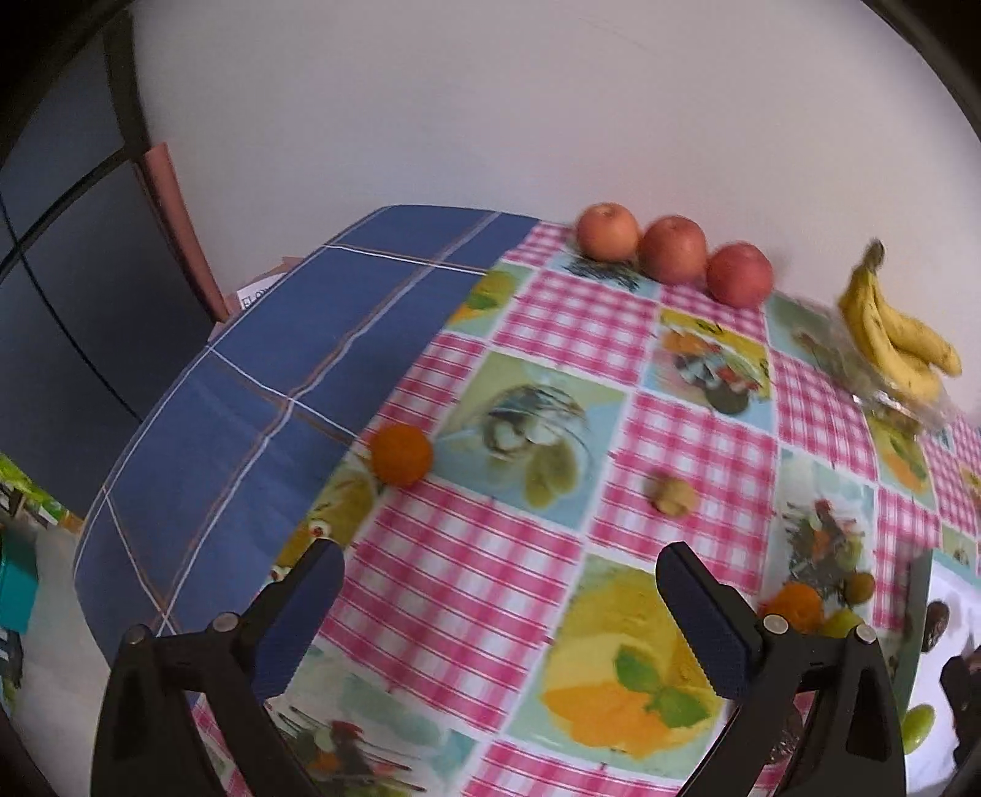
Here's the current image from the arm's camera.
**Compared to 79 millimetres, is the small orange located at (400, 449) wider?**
nope

